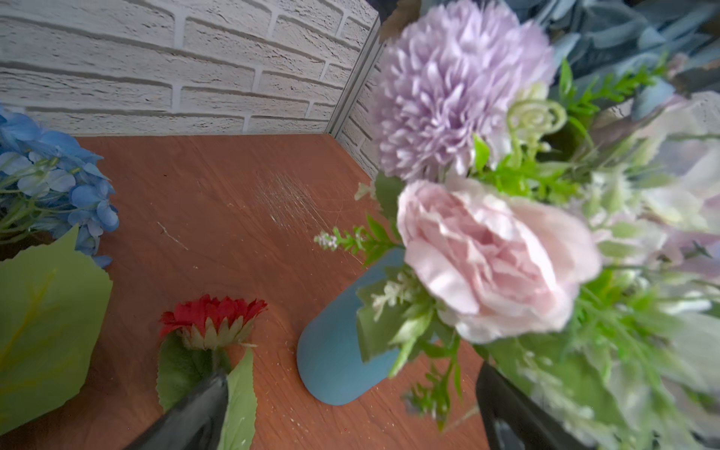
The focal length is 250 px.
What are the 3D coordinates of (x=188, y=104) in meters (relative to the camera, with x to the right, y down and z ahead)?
(-0.287, -0.212, 0.437)

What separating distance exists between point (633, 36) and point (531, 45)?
48 millimetres

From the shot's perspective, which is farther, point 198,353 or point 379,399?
point 379,399

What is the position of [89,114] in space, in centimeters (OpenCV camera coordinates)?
(-37.0, -15.9, 35.2)

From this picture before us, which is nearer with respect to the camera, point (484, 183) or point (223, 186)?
point (484, 183)

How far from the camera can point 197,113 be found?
461 millimetres

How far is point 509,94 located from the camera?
0.273 ft

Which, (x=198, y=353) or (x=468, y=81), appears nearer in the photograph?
(x=468, y=81)

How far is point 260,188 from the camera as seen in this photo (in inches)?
17.78

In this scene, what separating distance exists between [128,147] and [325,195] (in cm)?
32.1

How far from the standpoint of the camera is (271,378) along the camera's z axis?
28.2cm

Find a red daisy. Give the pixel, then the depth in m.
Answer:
[212,315], 0.228 m

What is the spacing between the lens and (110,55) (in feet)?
1.08

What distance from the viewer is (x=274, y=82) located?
1.742 ft

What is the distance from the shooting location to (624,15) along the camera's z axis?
0.10 metres

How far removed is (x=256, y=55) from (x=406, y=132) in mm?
500

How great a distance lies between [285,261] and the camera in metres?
0.39

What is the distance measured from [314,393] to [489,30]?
0.32 meters
